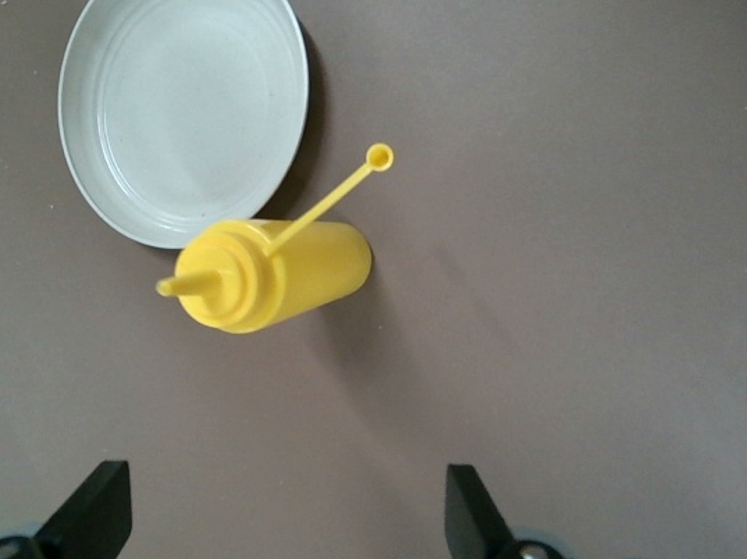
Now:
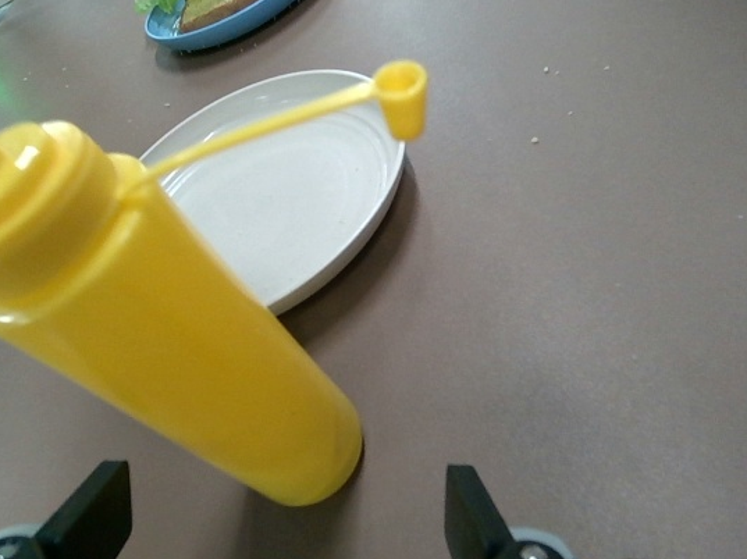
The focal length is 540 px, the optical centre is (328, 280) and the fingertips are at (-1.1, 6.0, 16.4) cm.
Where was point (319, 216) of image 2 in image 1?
[249, 100]
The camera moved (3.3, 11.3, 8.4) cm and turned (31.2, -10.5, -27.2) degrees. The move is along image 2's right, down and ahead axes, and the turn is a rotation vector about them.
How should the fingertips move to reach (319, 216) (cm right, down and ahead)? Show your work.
Match in image 1: (249, 100)
Lens distortion: small
With the camera's turn undone = (249, 100) rotated by (-31.2, 10.5, 27.2) degrees = (367, 400)
Disparity in y = 400 − 216 = 184 px
Pixels from centre = 400 − 280 = 120 px
Depth = (focal length × move down − pixels from centre × move ahead) ÷ disparity = (540 × 11.3 − 120 × 8.4) ÷ 184 = (6102 − 1008) ÷ 184 = 5094 ÷ 184 = 27.7 cm
Right of the camera = (x − centre x) × depth ÷ focal length = (319 − 328) × 27.7 ÷ 540 = -0.5 cm
Down from the camera = (y − centre y) × depth ÷ focal length = (216 − 280) × 27.7 ÷ 540 = -3.3 cm
Offset = (right, down, depth) − fingertips = (-0.5, -3.3, 27.7) − (-1.1, 6.0, 16.4) = (0.6, -9.3, 11.3) cm
If I closed now, would that point be between the fingertips? no
